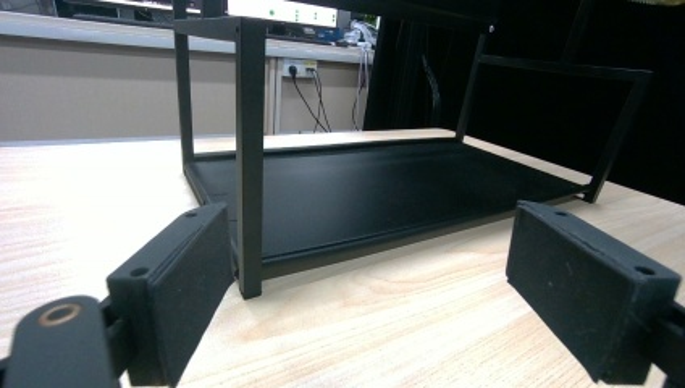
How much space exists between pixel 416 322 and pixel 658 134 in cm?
88.9

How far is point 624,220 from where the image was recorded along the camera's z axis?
439mm

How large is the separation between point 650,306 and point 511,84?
1171mm

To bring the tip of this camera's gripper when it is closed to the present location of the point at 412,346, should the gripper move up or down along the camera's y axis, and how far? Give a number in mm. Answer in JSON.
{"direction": "down", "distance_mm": 83}

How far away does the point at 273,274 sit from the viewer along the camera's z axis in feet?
0.81

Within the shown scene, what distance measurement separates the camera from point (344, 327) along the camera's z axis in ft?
0.71

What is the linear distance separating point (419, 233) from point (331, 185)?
127 millimetres

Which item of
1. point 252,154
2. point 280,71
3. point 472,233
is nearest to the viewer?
point 252,154

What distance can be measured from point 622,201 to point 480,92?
0.75 m

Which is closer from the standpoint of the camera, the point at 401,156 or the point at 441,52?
the point at 401,156

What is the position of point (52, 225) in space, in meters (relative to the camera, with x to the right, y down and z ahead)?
(-0.232, 0.024, 0.279)

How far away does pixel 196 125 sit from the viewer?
4.714 ft

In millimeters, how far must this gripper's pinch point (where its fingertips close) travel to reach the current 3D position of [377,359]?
120

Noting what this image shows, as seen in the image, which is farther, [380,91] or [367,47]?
[367,47]

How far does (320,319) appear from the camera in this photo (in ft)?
0.72

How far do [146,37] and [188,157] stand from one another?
41.65 inches

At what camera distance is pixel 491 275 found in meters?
0.29

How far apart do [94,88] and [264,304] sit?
134.5cm

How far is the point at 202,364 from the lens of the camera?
0.594 ft

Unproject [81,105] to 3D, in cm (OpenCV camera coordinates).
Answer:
(-90.2, -30.8, 120.6)

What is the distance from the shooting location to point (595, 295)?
0.234 ft

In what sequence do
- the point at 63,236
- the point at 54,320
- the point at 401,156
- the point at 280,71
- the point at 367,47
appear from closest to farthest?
the point at 54,320 < the point at 63,236 < the point at 401,156 < the point at 280,71 < the point at 367,47

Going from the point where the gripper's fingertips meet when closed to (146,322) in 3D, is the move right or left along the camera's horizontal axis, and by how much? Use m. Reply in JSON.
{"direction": "left", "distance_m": 0.044}

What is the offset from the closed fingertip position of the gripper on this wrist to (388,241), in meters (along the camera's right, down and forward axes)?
(0.029, 0.032, 0.181)

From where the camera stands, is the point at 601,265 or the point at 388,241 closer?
the point at 601,265

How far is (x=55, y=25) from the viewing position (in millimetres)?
1099

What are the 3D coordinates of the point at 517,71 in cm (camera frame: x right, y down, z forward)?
(53.1, -37.2, 105.6)
